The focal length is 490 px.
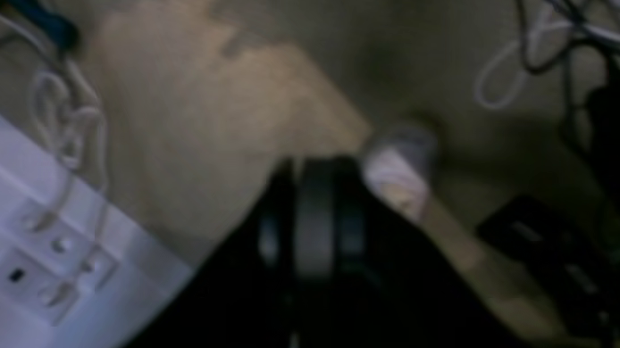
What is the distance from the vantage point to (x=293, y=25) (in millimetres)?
601

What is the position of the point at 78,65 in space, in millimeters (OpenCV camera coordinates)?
(-339, -157, 746)

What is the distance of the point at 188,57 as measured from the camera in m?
0.675

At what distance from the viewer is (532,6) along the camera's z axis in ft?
1.651

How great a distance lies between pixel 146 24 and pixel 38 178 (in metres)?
0.433

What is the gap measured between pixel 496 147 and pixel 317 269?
0.572m

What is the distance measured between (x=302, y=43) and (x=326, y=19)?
0.044 metres

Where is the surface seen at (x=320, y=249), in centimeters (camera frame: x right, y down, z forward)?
(0.2, 1.4, 8.9)

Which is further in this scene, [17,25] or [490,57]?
[17,25]

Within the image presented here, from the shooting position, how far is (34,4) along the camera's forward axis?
70.0cm

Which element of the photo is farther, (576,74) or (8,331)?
(8,331)

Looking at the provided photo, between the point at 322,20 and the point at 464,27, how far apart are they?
0.159 m

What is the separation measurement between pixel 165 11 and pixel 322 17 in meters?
0.209

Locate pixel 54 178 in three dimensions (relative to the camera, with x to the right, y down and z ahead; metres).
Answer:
(-0.475, 0.012, 0.930)

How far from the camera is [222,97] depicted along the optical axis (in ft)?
2.286

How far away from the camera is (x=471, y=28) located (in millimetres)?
535

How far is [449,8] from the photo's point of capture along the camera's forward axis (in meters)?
0.531

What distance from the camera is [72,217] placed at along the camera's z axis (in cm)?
92.8

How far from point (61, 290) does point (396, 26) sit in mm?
761

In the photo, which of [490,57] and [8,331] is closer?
[490,57]

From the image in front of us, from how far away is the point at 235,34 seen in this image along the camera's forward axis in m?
0.632
